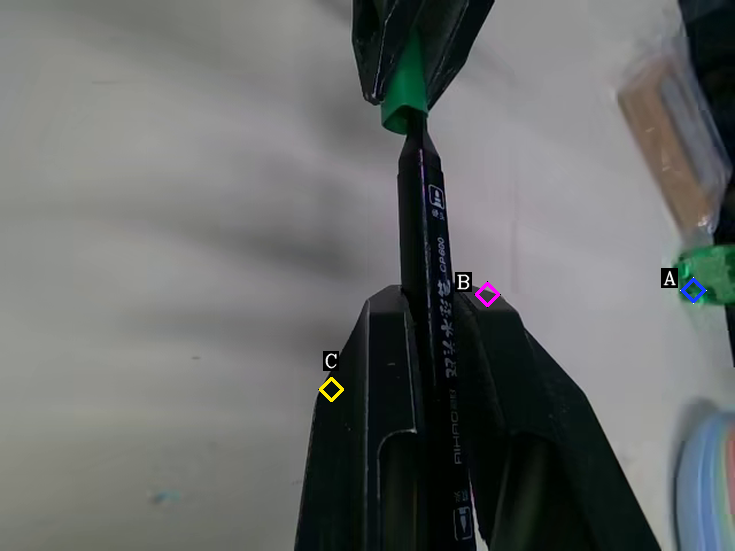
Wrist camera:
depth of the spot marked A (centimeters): 45
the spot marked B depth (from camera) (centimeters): 8
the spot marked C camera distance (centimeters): 7
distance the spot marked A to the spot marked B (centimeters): 48
